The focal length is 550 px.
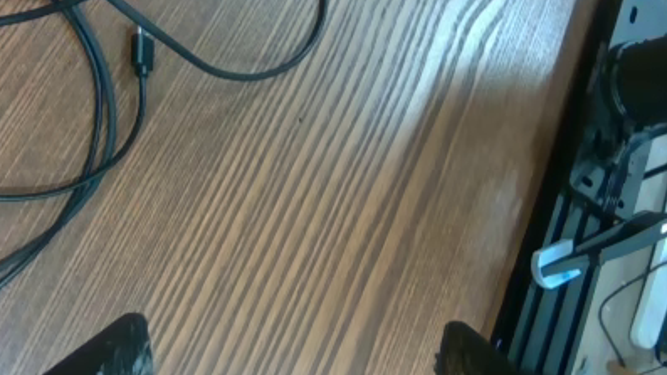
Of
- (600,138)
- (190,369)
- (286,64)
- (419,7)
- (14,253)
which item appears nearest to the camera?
(14,253)

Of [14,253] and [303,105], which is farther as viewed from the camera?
[303,105]

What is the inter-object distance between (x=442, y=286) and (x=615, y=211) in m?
0.146

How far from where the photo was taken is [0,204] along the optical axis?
26.6 cm

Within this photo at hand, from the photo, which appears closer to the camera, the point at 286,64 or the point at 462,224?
the point at 286,64

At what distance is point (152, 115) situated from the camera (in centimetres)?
29.9

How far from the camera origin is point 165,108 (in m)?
0.302

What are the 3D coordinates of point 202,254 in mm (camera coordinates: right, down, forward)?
(-75, 38, 309)

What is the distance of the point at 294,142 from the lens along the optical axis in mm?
335

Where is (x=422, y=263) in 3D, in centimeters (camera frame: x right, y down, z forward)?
(5.9, 5.0, 37.1)

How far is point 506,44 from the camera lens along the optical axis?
1.345ft

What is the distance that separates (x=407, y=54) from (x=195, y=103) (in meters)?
0.151

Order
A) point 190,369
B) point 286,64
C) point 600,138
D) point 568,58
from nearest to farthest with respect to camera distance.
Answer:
point 190,369
point 286,64
point 600,138
point 568,58

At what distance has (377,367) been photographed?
0.355 metres

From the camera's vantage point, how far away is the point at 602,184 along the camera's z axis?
1.334ft

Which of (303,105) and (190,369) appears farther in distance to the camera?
(303,105)

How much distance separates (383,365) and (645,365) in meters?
1.700

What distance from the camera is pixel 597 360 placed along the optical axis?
164.9 cm

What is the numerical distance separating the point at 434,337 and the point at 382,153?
0.416 feet

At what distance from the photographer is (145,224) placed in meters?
0.296

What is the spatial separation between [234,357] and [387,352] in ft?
0.330

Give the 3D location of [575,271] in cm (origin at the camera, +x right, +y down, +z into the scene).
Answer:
(16.8, 5.8, 39.3)

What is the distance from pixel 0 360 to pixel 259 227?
0.486 feet
